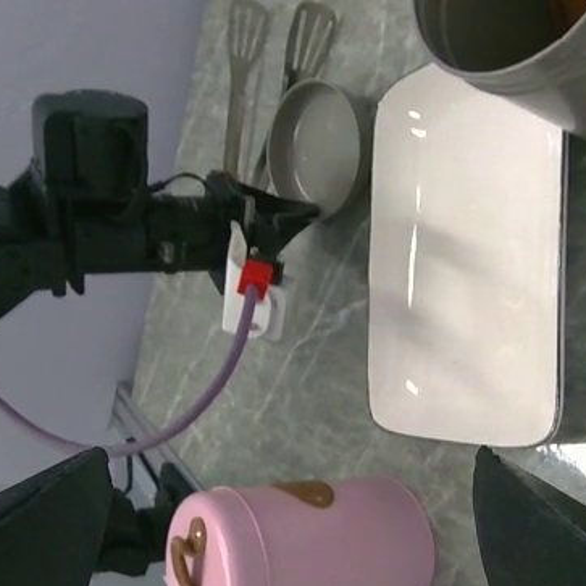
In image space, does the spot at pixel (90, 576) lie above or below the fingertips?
Below.
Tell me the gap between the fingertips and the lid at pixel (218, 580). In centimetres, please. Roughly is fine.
Approximately 25 cm.
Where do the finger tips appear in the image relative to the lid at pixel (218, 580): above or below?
Above.
